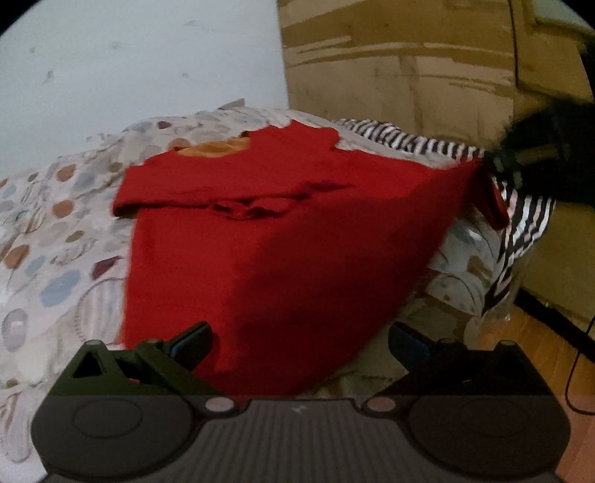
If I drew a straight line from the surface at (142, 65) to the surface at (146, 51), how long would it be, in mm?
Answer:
About 89 millimeters.
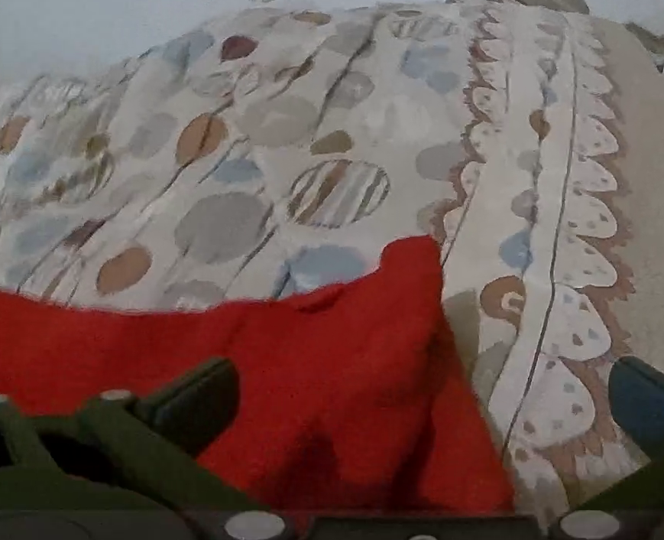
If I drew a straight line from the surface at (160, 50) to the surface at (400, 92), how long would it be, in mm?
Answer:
About 319 millimeters.
